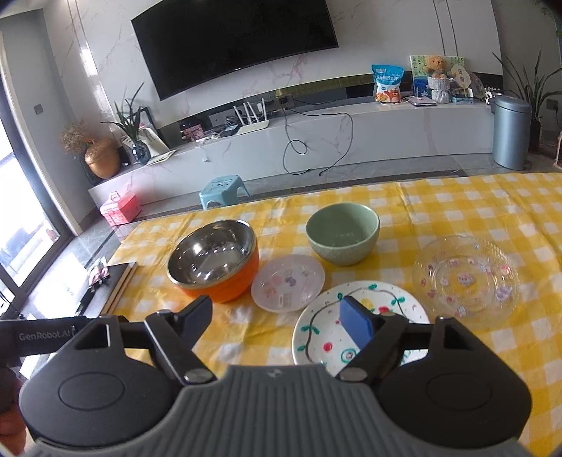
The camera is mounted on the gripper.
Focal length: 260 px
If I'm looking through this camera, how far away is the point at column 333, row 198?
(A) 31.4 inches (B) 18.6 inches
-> B
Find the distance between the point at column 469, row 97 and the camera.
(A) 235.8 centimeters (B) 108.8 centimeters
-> B
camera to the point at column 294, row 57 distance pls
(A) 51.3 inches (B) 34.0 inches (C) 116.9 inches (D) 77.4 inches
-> A
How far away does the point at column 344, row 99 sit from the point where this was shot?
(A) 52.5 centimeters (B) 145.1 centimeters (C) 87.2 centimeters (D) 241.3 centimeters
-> B
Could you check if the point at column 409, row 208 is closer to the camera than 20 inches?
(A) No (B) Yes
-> B
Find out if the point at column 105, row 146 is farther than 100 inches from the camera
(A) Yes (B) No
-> B
